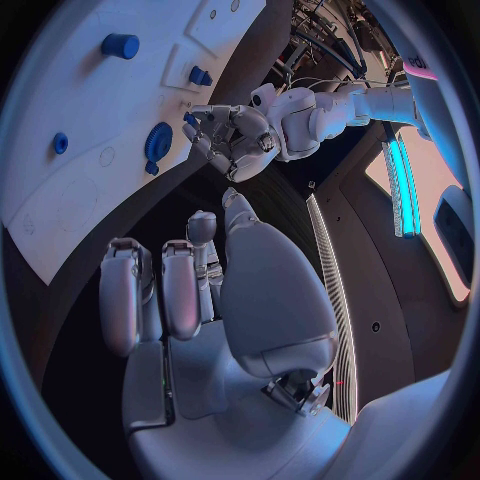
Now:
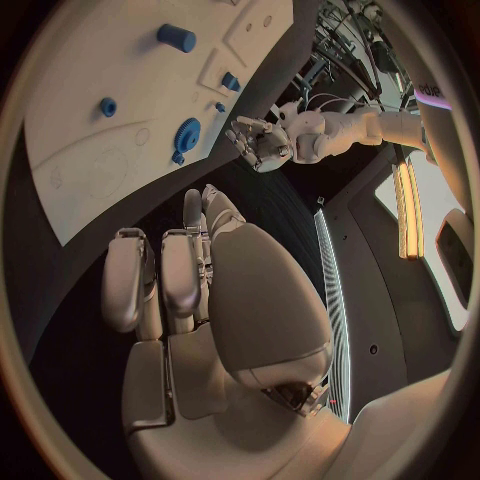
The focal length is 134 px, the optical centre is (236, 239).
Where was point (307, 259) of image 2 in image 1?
[303, 246]
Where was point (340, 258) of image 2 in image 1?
[335, 240]
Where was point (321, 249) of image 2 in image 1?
[316, 234]
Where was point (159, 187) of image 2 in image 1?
[138, 201]
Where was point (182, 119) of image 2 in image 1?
[150, 127]
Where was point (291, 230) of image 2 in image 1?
[284, 219]
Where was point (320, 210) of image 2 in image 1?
[312, 194]
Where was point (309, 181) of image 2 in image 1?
[298, 167]
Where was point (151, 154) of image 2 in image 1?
[121, 171]
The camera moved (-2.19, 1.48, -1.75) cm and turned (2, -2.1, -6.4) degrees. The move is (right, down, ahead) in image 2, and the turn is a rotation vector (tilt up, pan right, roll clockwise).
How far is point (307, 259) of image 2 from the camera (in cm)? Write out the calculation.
Same point in image 1: (303, 246)
Lens distortion: too large to triangulate
Depth ≈ 168.9 cm
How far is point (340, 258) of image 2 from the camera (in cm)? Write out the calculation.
Same point in image 1: (335, 240)
Lens distortion: too large to triangulate
Depth ≈ 180.6 cm
